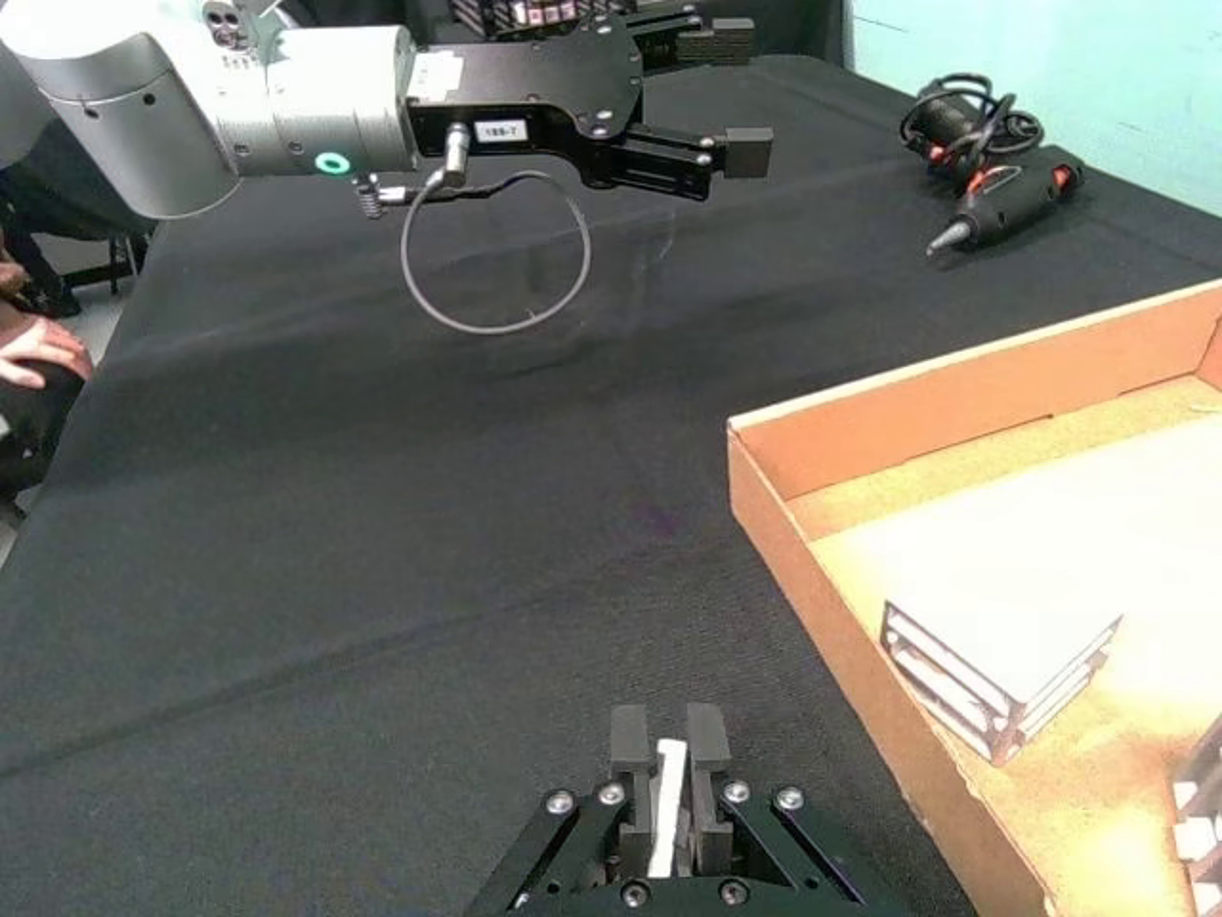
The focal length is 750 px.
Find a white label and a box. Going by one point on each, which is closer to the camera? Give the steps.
White label: at (434, 67), depth: about 31.1 cm
Box: at (1062, 830), depth: about 17.8 cm
Depths: 17.8 < 31.1
Answer: box
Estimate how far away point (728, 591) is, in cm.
24.6
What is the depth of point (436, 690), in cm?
23.1
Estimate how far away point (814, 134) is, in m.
0.556
